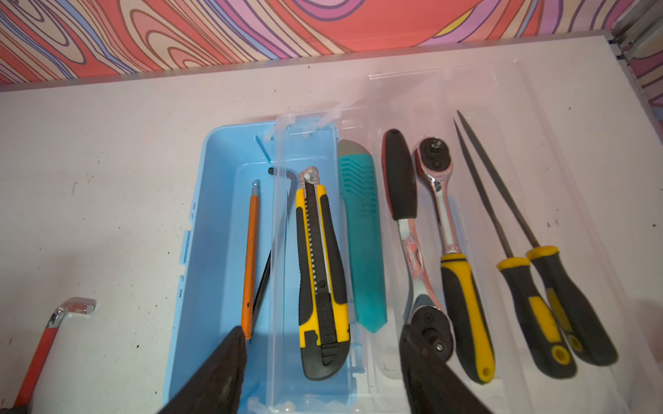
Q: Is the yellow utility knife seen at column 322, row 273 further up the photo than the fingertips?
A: Yes
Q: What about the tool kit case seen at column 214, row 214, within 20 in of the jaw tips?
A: Yes
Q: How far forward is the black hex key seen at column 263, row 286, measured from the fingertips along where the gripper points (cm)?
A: Approximately 14.2 cm
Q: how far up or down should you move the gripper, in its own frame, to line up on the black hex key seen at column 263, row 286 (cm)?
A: Down: 11.3 cm
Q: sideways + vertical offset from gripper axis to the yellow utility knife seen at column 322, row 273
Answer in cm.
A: Right: 0.5 cm and down: 4.2 cm
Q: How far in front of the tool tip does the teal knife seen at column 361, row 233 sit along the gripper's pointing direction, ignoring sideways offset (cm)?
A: Approximately 10.3 cm
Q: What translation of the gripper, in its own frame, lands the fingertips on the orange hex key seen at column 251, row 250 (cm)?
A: Left: 7.8 cm, down: 8.4 cm and forward: 16.8 cm
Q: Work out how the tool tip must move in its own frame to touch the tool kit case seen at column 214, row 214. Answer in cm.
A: Left: 11.9 cm, down: 4.5 cm and forward: 18.2 cm
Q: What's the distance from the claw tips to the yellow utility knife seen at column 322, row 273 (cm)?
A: Approximately 9.3 cm
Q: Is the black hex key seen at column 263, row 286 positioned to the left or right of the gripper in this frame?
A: Left
